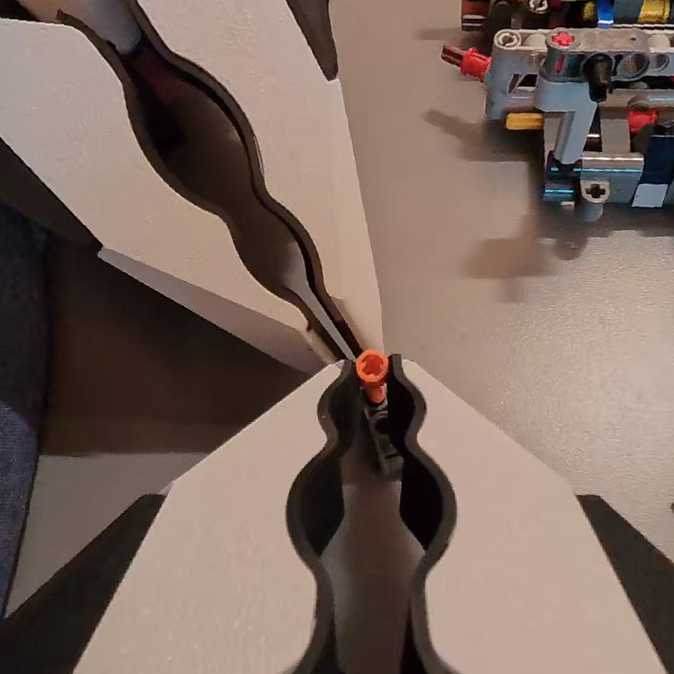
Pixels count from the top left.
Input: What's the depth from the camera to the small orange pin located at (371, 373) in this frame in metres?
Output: 0.140 metres
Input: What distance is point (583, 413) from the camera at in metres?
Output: 0.165 metres
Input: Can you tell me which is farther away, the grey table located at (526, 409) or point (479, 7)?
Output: Point (479, 7)
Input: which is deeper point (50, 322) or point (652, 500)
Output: Point (50, 322)
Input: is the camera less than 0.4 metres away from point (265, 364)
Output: Yes
